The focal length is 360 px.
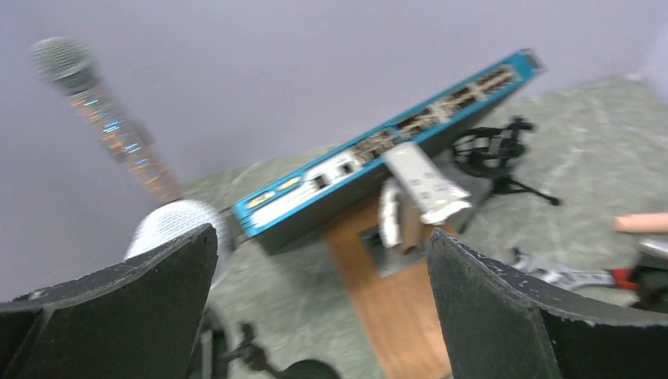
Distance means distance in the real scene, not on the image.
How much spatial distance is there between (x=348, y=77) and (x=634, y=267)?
0.558m

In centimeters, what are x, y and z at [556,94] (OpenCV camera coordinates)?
(53.4, -22.6, 84.4)

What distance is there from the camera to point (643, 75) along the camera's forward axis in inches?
33.54

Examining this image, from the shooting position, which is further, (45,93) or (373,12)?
(373,12)

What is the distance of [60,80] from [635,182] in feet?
2.968

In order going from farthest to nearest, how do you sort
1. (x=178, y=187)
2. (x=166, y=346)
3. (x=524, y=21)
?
(x=524, y=21) → (x=178, y=187) → (x=166, y=346)

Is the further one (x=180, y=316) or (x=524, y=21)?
(x=524, y=21)

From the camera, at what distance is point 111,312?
0.256 feet

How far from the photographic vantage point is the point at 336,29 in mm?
649

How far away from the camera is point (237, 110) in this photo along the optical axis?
0.740 metres

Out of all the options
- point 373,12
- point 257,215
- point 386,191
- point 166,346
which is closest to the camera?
point 166,346

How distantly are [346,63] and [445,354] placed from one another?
1.776ft

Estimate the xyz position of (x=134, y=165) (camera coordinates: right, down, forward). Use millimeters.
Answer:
(-258, -31, 461)

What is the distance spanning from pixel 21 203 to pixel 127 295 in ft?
1.634

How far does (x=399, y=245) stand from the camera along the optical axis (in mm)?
548

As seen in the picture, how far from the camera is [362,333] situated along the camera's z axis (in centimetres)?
56.2

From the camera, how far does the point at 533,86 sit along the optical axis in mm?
841

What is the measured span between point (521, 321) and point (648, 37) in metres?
1.050

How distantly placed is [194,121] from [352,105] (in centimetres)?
33.3

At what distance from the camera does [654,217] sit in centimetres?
58.7

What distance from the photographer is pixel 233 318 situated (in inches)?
23.98

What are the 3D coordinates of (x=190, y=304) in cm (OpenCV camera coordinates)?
(-4.8, 3.9, 12.0)

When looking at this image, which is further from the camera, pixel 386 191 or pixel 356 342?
pixel 356 342
